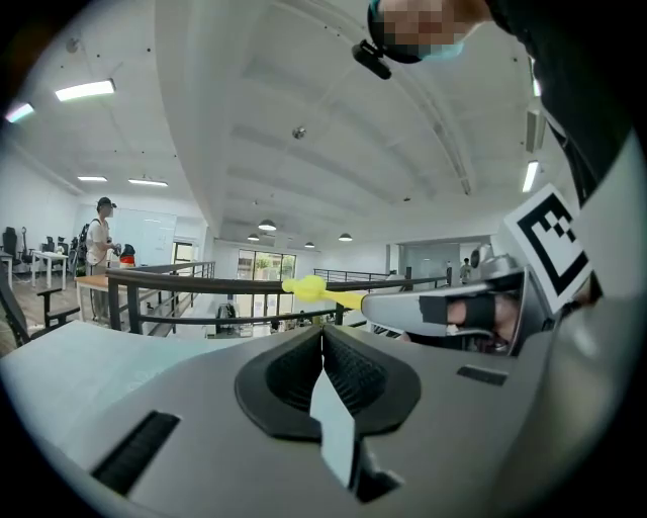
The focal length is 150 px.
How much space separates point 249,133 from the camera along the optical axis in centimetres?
245.3

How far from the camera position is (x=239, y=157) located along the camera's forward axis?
310.5 cm

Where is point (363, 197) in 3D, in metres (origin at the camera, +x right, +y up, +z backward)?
(1.491, 1.977, -5.106)

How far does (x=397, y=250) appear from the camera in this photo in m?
5.61

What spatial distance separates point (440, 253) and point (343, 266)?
4.07m

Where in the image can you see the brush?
(308,290)

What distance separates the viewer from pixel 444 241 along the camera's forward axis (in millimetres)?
4225

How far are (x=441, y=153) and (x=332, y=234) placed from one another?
18.730ft

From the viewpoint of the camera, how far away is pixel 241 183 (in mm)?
4205

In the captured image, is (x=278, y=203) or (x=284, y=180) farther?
(x=278, y=203)

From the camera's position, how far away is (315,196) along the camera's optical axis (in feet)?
16.81

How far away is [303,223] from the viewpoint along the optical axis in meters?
7.33

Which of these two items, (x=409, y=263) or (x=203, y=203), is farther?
(x=409, y=263)

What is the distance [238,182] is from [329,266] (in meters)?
5.38

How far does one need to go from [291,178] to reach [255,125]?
1889 mm

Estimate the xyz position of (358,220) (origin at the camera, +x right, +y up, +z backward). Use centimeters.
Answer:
(165.8, 150.2, -661.5)

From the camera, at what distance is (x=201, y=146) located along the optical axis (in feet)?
4.22

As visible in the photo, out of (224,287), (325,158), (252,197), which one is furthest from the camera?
(252,197)
